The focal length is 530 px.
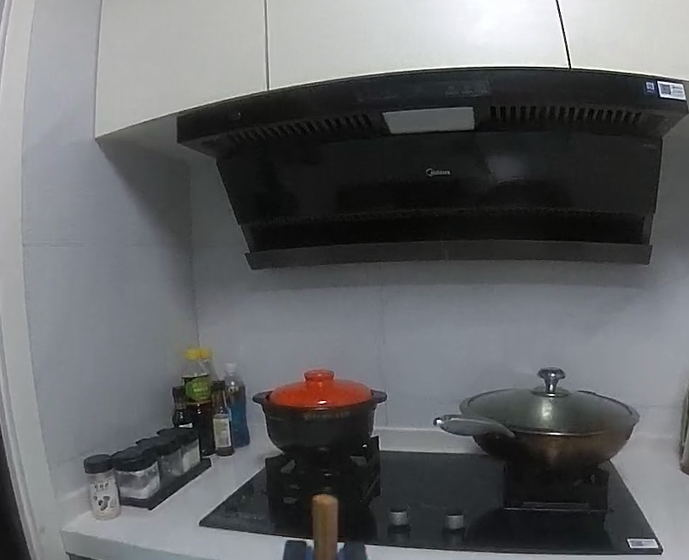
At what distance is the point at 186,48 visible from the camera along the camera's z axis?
35.85 inches

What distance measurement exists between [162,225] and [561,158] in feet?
2.88

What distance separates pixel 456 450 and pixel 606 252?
550mm

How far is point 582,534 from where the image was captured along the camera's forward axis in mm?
679

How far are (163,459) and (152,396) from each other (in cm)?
19.0

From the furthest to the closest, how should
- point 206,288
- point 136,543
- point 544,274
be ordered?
point 206,288 → point 544,274 → point 136,543

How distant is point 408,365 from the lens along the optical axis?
1191 mm

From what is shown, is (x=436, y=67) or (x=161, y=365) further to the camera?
(x=161, y=365)

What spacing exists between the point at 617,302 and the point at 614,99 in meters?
0.50

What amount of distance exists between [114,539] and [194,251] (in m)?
0.78

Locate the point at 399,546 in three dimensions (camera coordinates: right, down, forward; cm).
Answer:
(8.5, 38.6, 69.6)

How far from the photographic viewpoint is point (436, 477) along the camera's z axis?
961 mm

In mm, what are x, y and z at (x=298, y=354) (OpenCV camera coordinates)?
(-110, 179, 1259)

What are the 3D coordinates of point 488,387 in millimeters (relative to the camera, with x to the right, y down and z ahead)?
(328, 234, 1144)

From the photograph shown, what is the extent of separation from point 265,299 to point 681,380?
1.01m

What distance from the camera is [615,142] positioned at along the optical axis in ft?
2.86

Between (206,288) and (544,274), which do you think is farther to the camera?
(206,288)

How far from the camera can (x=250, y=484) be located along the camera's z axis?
0.95 metres

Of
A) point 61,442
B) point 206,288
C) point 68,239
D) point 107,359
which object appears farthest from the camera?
point 206,288

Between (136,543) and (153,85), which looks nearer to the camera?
(136,543)

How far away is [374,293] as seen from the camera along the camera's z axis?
1210mm

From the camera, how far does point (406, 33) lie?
2.652ft

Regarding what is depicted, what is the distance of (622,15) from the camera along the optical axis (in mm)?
717
